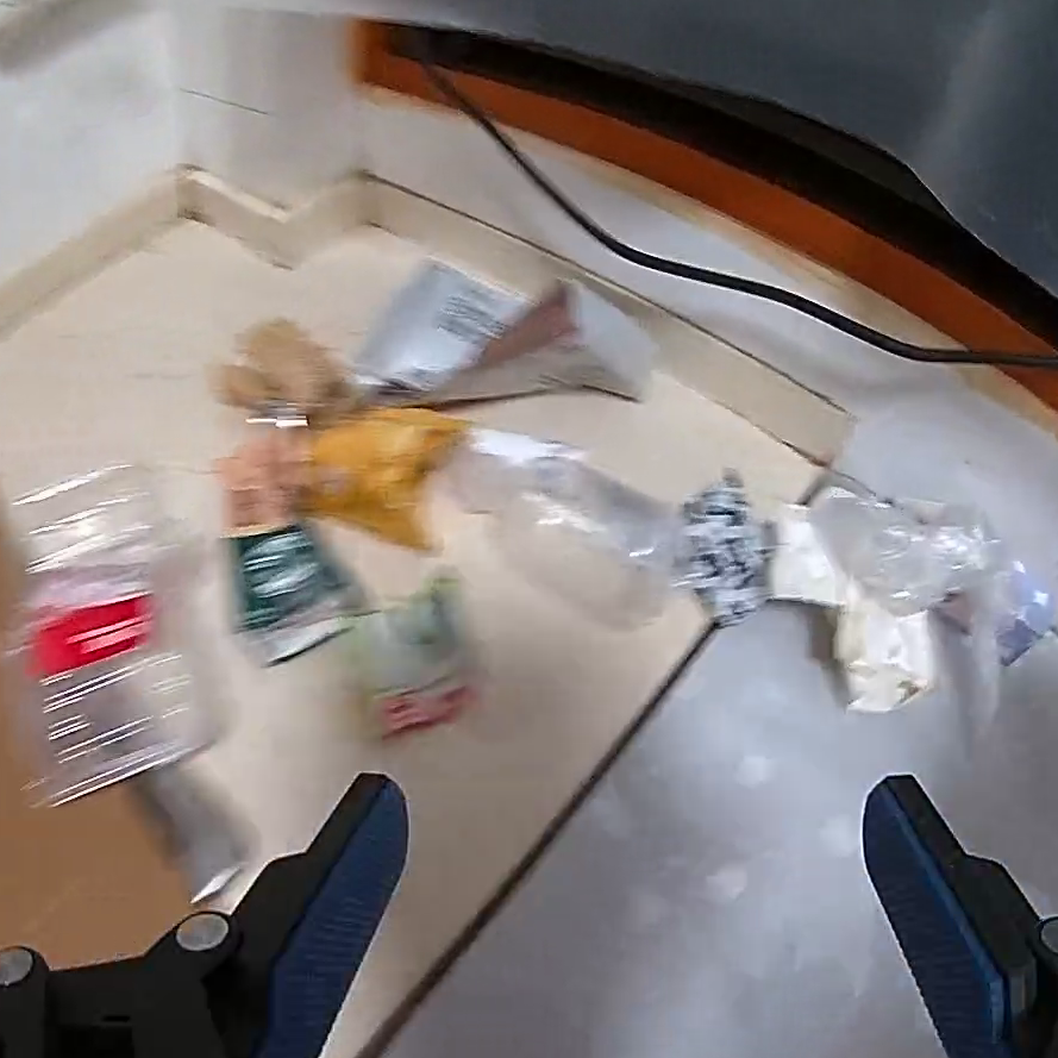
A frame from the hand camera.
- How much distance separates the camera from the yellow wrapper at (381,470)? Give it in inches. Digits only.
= 11.7
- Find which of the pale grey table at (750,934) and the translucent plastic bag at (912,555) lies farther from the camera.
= translucent plastic bag
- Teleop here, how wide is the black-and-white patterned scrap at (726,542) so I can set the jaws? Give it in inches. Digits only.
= 2.0
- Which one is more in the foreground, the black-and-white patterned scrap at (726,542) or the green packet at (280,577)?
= green packet
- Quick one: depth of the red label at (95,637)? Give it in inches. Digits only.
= 9.8
